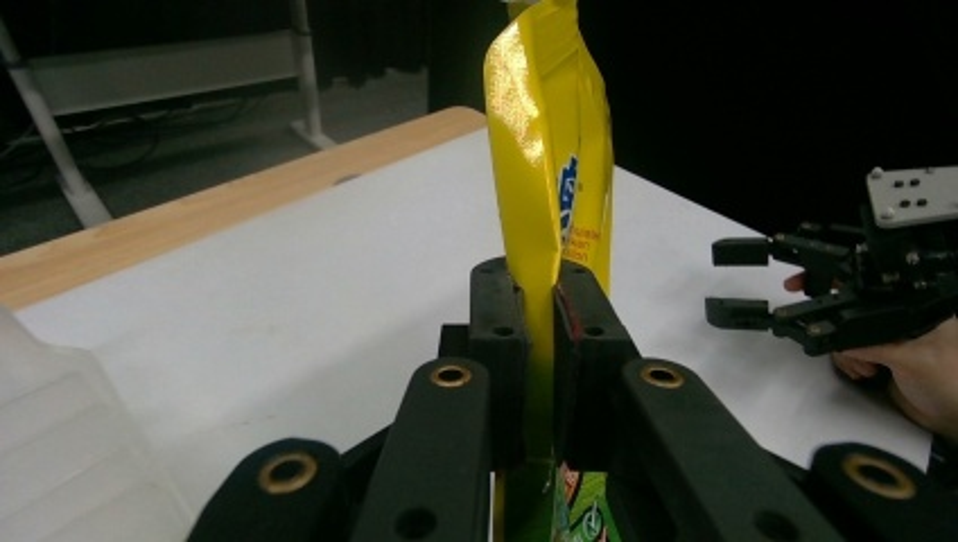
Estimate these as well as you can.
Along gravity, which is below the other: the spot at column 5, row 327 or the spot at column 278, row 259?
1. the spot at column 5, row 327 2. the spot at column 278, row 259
2. the spot at column 278, row 259
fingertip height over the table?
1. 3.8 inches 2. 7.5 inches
2. 7.5 inches
